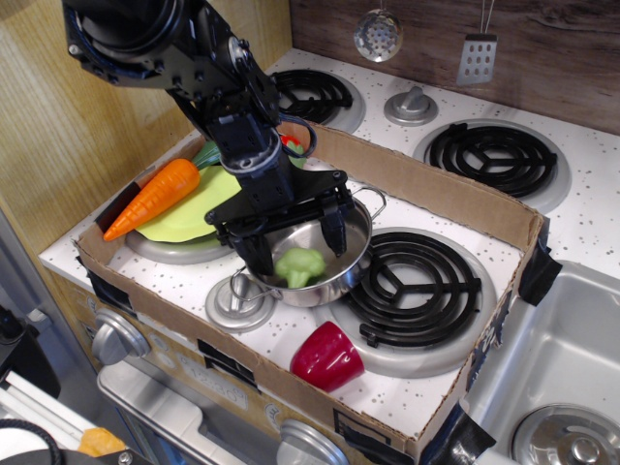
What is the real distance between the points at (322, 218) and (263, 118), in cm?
8.4
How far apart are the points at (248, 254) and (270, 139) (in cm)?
9.3
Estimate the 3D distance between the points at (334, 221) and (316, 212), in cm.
1.5
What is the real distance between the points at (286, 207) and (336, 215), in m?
0.034
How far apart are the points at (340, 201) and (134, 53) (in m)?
0.194
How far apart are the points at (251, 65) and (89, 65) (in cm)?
9.2
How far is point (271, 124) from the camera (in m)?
0.345
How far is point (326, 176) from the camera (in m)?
0.393
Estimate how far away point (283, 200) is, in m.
0.383
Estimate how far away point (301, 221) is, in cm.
40.8
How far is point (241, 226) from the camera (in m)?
0.408
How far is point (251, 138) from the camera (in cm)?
34.2
